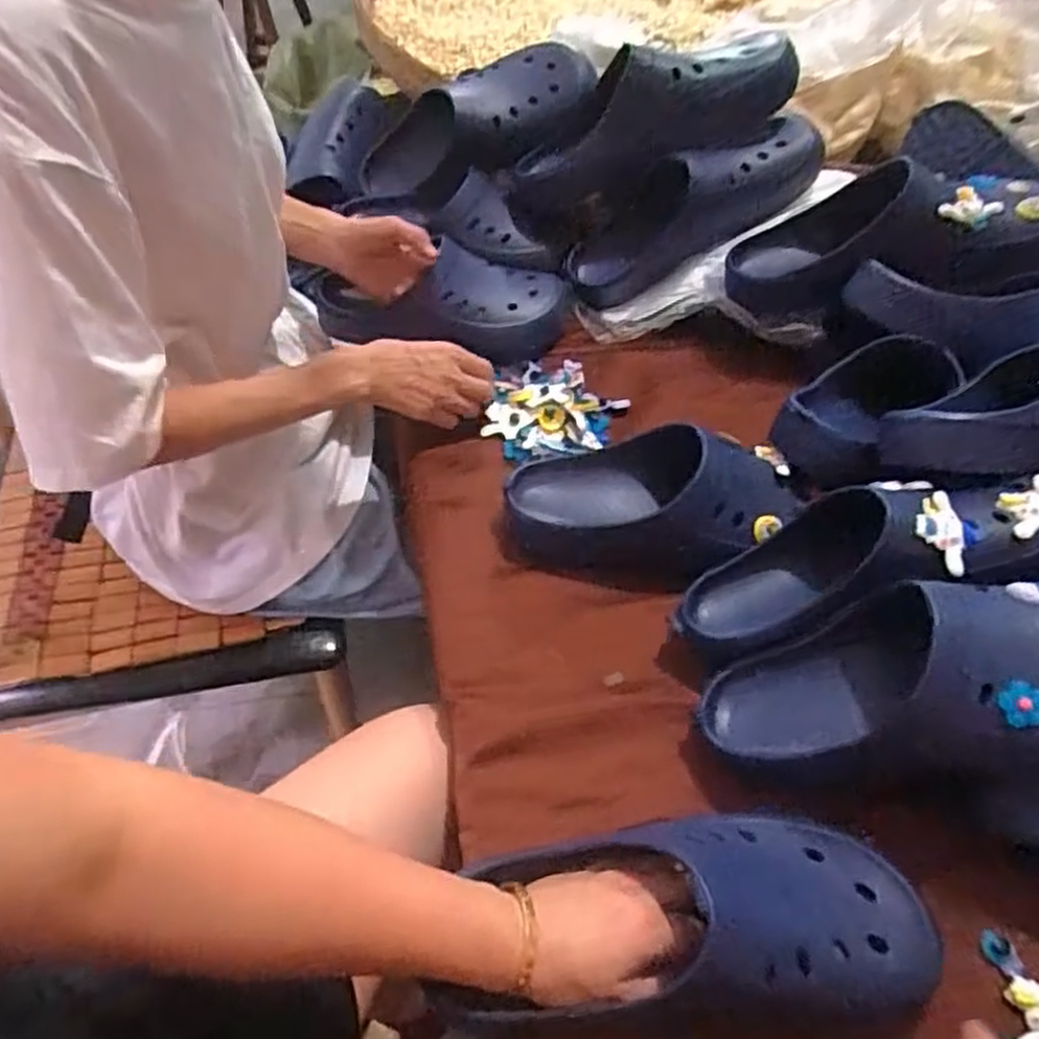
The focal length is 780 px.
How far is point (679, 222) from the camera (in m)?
0.837
